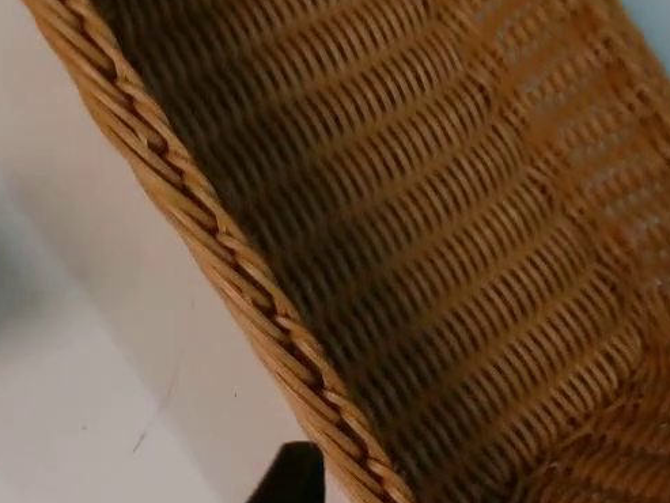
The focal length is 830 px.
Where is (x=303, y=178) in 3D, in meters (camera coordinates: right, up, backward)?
(-0.012, 0.027, -0.314)

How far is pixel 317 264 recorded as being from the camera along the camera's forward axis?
30.7 centimetres

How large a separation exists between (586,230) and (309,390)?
181 mm

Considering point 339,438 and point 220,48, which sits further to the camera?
point 220,48

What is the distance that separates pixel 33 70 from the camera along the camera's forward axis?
0.300 m

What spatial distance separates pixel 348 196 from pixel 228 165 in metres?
0.047

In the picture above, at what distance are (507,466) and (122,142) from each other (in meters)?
0.185

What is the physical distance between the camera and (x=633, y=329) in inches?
13.82

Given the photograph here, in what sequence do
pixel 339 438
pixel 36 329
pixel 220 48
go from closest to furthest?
pixel 339 438
pixel 36 329
pixel 220 48

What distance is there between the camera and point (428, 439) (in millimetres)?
303

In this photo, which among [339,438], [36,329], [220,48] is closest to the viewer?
[339,438]

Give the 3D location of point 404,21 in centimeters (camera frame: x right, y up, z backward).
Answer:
(2.9, 9.7, -35.3)

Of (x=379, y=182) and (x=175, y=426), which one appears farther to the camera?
(x=379, y=182)

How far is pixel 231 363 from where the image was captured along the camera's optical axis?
290 mm

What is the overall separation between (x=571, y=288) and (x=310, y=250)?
0.379 feet

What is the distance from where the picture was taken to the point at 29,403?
0.863 ft

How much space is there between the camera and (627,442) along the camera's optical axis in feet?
1.003

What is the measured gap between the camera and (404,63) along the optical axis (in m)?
0.347

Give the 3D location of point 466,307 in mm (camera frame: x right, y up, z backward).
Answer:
(52, -22, -326)

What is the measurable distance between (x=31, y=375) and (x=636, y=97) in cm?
24.0

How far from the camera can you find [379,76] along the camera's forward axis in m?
0.341

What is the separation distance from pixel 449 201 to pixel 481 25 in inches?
3.07

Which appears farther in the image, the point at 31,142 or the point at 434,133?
the point at 434,133
